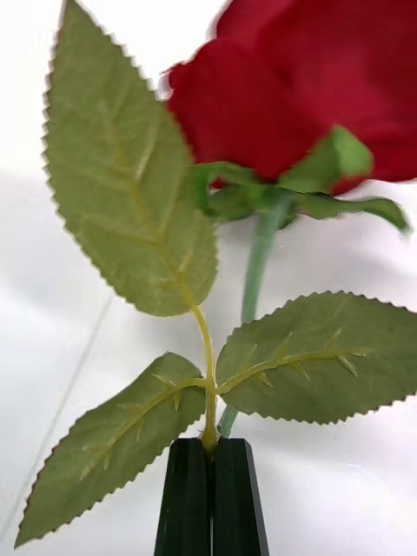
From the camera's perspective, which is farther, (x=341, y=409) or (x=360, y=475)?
(x=360, y=475)

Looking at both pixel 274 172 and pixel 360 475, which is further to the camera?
pixel 360 475

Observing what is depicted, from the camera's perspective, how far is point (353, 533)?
5.55 inches

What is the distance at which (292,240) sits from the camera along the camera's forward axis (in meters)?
0.155

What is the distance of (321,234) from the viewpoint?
0.509ft

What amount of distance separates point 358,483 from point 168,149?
152mm

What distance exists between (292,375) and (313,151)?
0.053m

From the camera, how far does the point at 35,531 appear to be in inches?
3.10

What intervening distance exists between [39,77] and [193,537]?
19.4 centimetres

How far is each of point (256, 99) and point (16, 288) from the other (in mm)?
129

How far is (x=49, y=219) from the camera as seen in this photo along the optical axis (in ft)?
0.509

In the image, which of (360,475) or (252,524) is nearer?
(252,524)

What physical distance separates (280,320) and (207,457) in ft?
0.147

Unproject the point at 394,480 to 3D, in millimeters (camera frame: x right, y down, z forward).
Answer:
(81, 86, 143)

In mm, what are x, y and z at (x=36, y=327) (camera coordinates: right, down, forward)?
(-74, 22, 150)

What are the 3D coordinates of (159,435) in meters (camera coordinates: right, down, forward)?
(-0.012, 0.041, 0.090)

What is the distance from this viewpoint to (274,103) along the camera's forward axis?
0.078 meters

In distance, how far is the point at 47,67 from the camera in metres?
0.164

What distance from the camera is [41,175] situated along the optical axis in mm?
157

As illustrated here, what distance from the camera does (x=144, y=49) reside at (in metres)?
0.165
